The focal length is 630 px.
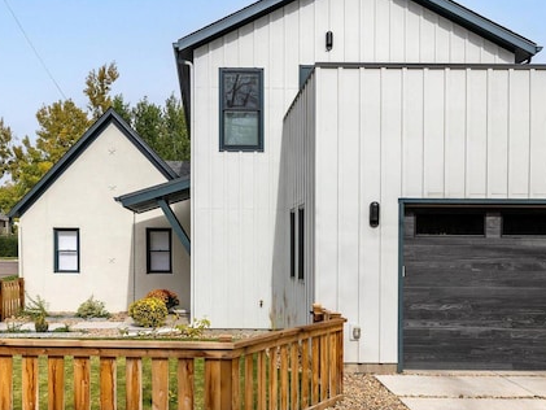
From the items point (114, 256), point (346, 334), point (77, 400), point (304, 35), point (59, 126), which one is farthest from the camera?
point (59, 126)

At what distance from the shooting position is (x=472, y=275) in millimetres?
8790

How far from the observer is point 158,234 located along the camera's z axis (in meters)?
16.8

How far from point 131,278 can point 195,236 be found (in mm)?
4585

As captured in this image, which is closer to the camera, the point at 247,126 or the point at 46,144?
the point at 247,126

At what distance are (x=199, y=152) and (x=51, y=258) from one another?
6486 mm

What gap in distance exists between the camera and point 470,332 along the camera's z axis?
8.79 meters

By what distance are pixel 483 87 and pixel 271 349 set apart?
499 cm

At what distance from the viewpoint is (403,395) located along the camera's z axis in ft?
24.4

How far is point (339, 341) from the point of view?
7.37 meters

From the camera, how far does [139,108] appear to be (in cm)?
5030

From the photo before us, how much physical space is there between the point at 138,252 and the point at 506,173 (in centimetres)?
1072

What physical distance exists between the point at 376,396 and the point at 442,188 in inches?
120

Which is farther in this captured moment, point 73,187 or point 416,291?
point 73,187

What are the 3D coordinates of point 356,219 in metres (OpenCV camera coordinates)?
(1.17, 0.21, 8.78)

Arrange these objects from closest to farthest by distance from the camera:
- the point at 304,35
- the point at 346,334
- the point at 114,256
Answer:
the point at 346,334 → the point at 304,35 → the point at 114,256

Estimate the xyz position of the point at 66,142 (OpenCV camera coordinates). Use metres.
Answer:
(-12.90, -3.94, 39.66)

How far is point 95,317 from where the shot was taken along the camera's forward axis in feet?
52.4

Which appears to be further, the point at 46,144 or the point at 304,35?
the point at 46,144

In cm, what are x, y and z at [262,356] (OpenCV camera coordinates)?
(-10, 143, 592)

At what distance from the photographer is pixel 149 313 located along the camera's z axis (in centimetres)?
1361

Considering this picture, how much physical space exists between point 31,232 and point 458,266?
12.1m

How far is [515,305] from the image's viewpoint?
879cm
